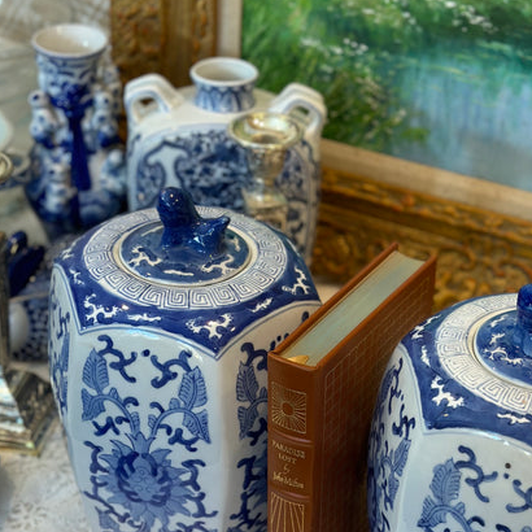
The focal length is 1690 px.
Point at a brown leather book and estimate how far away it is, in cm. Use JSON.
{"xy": [330, 447], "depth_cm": 109.7}
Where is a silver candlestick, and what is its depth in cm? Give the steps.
Pixel: (265, 162)
Edges: (264, 112), (267, 223)
Span in the image = sqrt((267 - 264)^2 + (223 - 112)^2) = 111 px
Actual span ≈ 8.4 cm
Depth = focal length * actual span / span in the image = 1690 * 8.4 / 111 = 127.9 cm
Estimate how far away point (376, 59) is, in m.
1.379
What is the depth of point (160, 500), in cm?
112.8
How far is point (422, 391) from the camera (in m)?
1.032
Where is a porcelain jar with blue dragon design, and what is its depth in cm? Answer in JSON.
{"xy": [174, 383], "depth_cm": 107.2}
